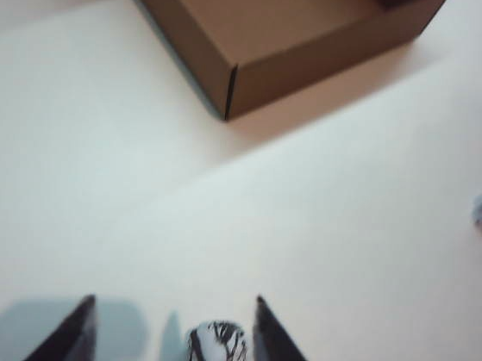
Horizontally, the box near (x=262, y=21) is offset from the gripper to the right.
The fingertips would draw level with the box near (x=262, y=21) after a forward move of 31 cm.
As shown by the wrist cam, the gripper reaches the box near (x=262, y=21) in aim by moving up.
